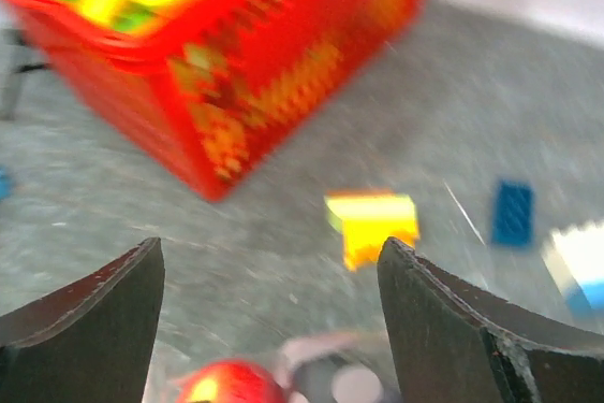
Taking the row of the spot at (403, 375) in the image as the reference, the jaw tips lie above it.
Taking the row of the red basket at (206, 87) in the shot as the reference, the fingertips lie below it.
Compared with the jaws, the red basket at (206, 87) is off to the left.
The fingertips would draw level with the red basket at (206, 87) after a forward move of 20.4 centimeters.
